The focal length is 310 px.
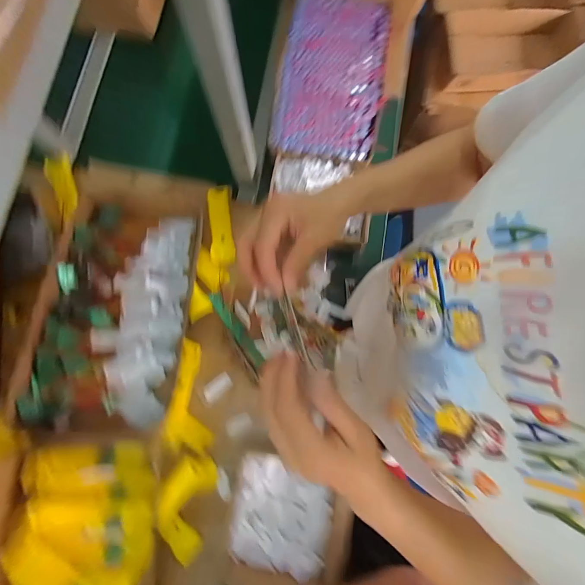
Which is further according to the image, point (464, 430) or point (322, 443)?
point (322, 443)

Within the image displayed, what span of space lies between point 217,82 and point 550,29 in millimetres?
1125

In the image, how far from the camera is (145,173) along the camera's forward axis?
70.5cm

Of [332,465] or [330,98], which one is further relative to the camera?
[330,98]

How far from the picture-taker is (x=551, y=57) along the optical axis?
97.0 cm

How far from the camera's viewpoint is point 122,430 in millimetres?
491

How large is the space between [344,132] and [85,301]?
59.0 cm

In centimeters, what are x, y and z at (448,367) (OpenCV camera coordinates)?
(11.1, 5.3, 22.0)

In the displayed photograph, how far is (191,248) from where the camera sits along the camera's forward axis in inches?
25.18

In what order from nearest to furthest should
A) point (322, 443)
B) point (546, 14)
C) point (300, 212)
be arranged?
1. point (322, 443)
2. point (300, 212)
3. point (546, 14)

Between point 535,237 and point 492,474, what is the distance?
0.146 m

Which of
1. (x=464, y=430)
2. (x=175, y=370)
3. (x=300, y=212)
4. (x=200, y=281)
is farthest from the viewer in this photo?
(x=200, y=281)

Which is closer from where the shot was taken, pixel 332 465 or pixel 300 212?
pixel 332 465

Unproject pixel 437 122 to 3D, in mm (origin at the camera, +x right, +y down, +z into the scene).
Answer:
(489, -578, 1054)

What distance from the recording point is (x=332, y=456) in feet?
0.787

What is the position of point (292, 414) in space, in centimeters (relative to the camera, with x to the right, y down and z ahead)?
(0.0, 9.4, 23.7)

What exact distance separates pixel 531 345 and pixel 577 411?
39 mm

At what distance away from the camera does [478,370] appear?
206 millimetres

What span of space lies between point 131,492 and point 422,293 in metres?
0.516

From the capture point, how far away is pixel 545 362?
17.9cm

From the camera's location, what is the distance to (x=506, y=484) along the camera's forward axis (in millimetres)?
180

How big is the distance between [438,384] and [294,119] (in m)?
0.619

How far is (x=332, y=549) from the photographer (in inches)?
22.00
